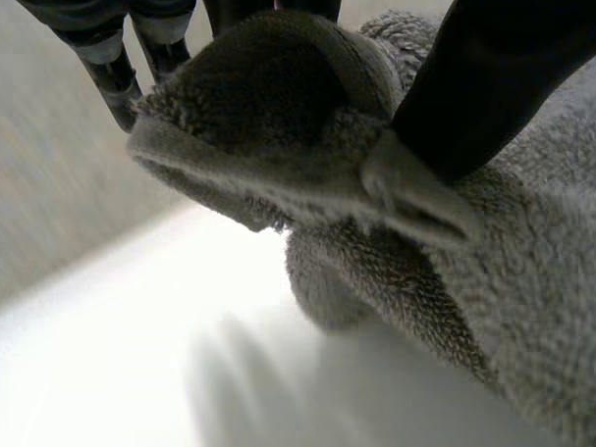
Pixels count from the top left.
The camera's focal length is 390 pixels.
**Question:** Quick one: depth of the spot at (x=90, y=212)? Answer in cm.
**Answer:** 61.0

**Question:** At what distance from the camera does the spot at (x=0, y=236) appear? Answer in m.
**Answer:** 0.562

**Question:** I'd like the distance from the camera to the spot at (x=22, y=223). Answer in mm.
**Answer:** 570

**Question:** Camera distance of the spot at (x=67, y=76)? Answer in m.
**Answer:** 0.559

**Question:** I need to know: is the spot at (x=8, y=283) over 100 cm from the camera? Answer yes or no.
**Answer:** no

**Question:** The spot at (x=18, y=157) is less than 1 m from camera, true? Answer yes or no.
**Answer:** yes

